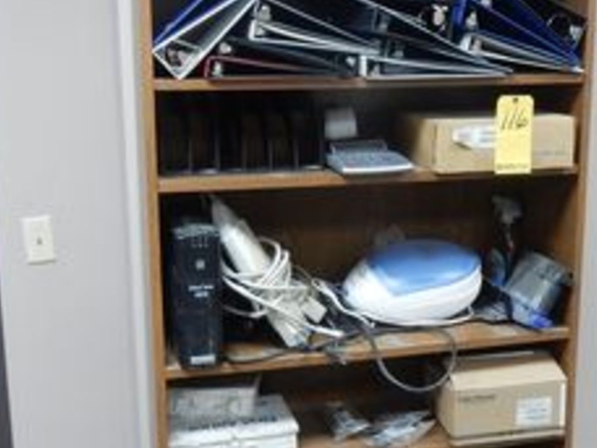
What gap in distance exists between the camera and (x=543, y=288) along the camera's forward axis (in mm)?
1740

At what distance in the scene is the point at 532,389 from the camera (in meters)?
1.71

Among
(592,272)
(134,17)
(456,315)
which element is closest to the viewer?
(134,17)

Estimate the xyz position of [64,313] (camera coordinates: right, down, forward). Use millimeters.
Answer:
(-572, 220, 2090)

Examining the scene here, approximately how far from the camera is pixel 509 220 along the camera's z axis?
187 cm

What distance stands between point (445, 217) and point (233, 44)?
2.32 ft

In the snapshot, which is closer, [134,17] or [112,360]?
[134,17]

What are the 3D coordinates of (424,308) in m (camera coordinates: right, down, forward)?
(0.26, 0.17, 1.68)

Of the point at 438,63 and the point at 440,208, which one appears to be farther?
the point at 440,208

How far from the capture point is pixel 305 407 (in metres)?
1.94

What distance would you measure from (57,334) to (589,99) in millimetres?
1364

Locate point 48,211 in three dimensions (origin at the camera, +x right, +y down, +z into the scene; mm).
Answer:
(-595, -29, 2026)

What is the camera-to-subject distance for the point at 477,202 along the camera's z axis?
1.93m

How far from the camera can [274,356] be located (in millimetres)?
1615

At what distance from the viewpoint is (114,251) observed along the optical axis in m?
2.07

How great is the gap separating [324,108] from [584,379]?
3.30 feet

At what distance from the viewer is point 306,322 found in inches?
65.2

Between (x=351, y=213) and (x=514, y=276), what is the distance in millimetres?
389

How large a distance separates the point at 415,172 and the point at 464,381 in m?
0.45

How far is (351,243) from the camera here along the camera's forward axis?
6.21 feet

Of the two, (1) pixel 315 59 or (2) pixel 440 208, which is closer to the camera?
(1) pixel 315 59

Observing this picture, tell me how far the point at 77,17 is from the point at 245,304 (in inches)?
32.0

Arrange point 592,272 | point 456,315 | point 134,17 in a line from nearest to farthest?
point 134,17
point 456,315
point 592,272
